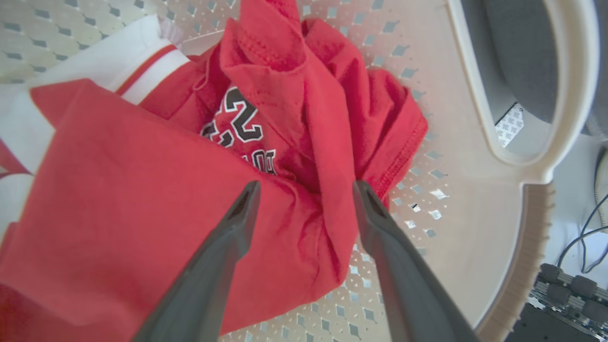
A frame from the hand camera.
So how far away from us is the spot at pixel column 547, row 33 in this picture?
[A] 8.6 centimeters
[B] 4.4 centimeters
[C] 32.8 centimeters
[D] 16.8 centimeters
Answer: [D] 16.8 centimeters
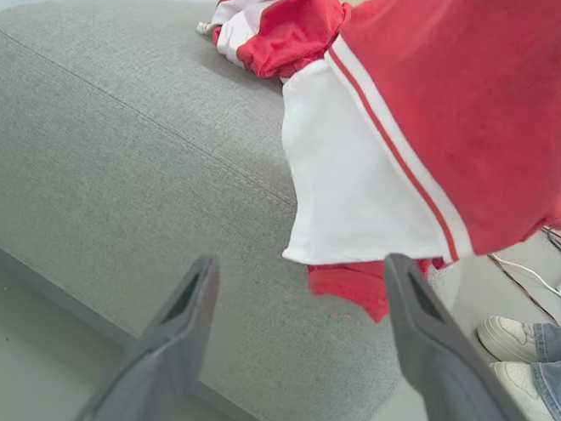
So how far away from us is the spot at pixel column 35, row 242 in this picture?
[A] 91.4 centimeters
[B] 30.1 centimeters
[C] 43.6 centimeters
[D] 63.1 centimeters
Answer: [C] 43.6 centimeters
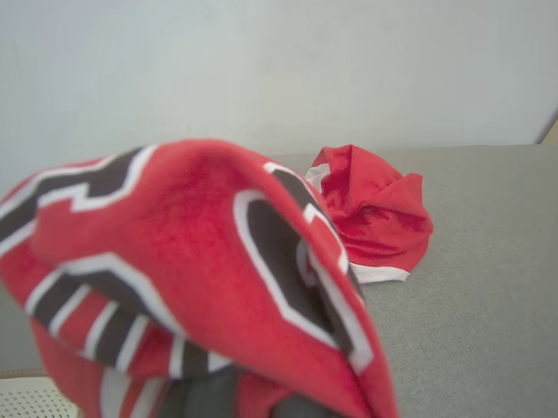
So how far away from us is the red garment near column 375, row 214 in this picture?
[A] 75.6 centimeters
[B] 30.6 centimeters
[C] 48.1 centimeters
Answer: [B] 30.6 centimeters
